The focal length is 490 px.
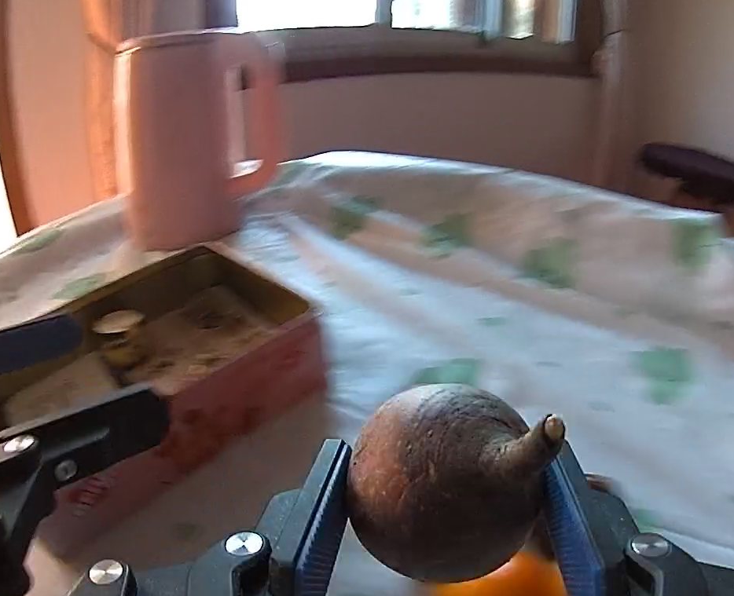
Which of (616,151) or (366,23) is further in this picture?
(616,151)

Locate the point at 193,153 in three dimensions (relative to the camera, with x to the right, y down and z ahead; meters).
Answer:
(-0.173, -0.141, 0.438)

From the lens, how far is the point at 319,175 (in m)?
0.497

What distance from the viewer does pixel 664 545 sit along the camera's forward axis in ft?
0.200

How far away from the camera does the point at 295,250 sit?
0.434 meters

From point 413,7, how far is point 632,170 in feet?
4.623

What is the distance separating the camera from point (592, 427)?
232 millimetres

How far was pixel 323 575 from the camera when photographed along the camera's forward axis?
0.265 ft

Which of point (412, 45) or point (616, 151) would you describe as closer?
point (412, 45)

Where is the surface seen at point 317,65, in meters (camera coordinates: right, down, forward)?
(-0.158, -0.660, 1.260)

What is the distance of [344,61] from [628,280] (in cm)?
121.3

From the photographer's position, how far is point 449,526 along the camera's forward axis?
0.286ft

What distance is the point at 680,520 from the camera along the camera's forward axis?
0.172m

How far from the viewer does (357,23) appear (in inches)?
53.40

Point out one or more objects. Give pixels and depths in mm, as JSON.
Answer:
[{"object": "worktop", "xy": [515, 288], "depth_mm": 355}, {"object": "round brown fruit", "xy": [437, 492], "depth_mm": 89}]

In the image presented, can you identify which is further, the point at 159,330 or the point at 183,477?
the point at 159,330

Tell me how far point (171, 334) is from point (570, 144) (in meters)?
2.193

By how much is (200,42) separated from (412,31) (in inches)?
49.57
